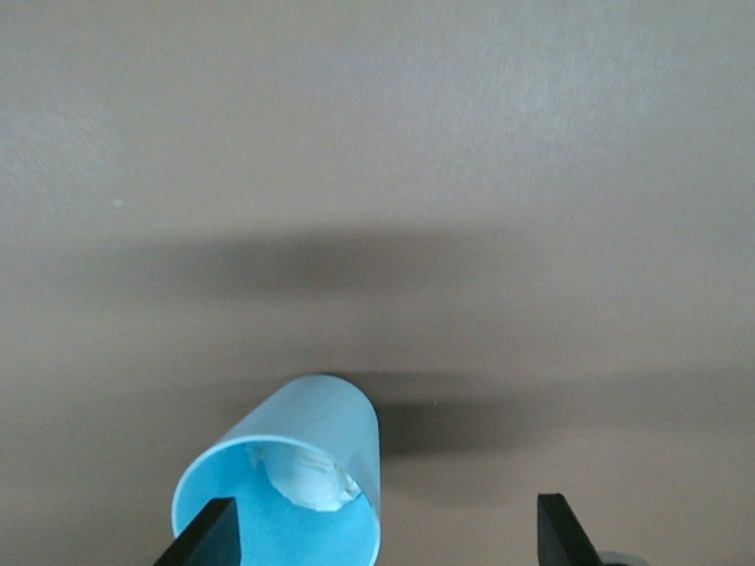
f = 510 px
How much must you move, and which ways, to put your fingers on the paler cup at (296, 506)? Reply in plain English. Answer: You'd move 5.0 centimetres left, 4.0 centimetres down and 7.5 centimetres forward.
